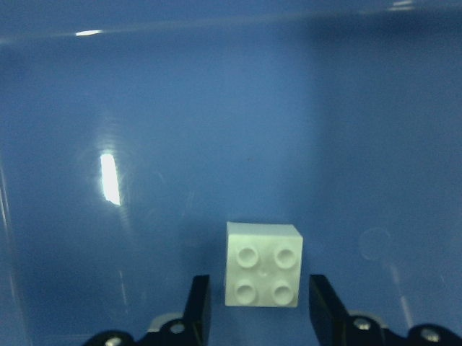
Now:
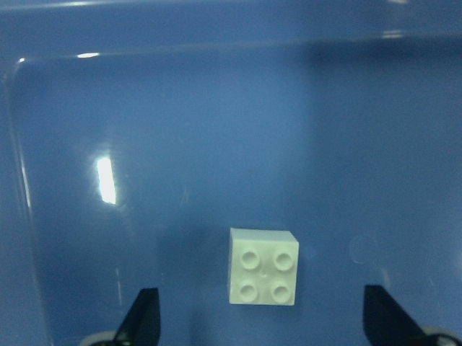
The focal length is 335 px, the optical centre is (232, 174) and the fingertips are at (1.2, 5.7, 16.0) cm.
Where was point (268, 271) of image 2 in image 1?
[268, 269]
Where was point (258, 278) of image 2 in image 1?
[257, 277]
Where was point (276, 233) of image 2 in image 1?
[278, 227]
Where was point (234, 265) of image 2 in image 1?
[230, 263]
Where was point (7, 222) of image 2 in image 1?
out of view
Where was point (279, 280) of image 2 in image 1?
[281, 279]
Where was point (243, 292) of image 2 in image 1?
[240, 293]
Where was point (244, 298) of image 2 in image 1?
[241, 300]
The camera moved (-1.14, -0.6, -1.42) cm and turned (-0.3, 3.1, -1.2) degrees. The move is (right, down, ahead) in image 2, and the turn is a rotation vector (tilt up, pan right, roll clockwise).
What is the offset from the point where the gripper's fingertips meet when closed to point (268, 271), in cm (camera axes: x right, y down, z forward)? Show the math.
Same point in image 1: (268, 269)
Lens distortion: small
With the camera's turn undone = (268, 269) rotated by (0.3, -3.1, 1.2) degrees = (248, 267)
Shift in x = 248 - 268 = -20 px
Pixels from centre = 248 - 232 = 16 px
Depth = (focal length * move right - pixels from centre * move ahead) / shift = (335 * (-1.14) - 16 * (-1.42)) / (-20) = (-381.9 - (-22.72)) / (-20) = -359.18 / (-20) = 18.0 cm
Right of the camera = (x - centre x) * depth / focal length = (268 - 232) * 18.0 / 335 = 1.9 cm
Down from the camera = (y - centre y) * depth / focal length = (271 - 174) * 18.0 / 335 = 5.2 cm
Offset = (right, down, depth) - fingertips = (1.9, 5.2, 18.0) - (1.2, 5.7, 16.0) = (0.7, -0.5, 2.0) cm
Between the fingers? no
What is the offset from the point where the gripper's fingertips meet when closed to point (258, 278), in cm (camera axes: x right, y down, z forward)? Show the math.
Same point in image 1: (257, 277)
Lens distortion: small
With the camera's turn undone = (257, 277) rotated by (0.3, -3.1, 1.2) degrees = (237, 275)
Shift in x = 237 - 258 = -21 px
Pixels from centre = 237 - 232 = 5 px
Depth = (focal length * move right - pixels from centre * move ahead) / shift = (335 * (-1.14) - 5 * (-1.42)) / (-21) = (-381.9 - (-7.1)) / (-21) = -374.8 / (-21) = 17.8 cm
Right of the camera = (x - centre x) * depth / focal length = (258 - 232) * 17.8 / 335 = 1.4 cm
Down from the camera = (y - centre y) * depth / focal length = (278 - 174) * 17.8 / 335 = 5.5 cm
Offset = (right, down, depth) - fingertips = (1.4, 5.5, 17.8) - (1.2, 5.7, 16.0) = (0.2, -0.2, 1.8) cm
Between the fingers? no
